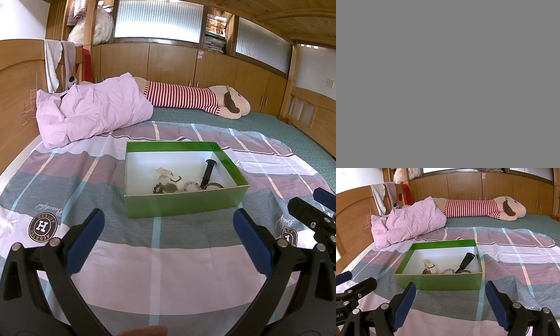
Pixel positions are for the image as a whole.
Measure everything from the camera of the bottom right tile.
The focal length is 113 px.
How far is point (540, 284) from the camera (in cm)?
29.9
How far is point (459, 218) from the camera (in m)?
0.995
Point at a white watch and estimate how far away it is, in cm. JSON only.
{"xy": [431, 267], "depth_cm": 36.9}
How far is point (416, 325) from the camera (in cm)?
24.9
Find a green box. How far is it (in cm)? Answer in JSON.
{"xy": [438, 281], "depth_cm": 32.4}
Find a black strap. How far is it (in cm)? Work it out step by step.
Position in the image: (465, 261)
Endpoints: (461, 271), (471, 252)
Apparent size = √((471 - 461)² + (271 - 252)²) = 21 px
Real size ≈ 8.3 cm
Distance from the camera = focal length · real size / apparent size = 113 · 8.3 / 21 = 44.7 cm
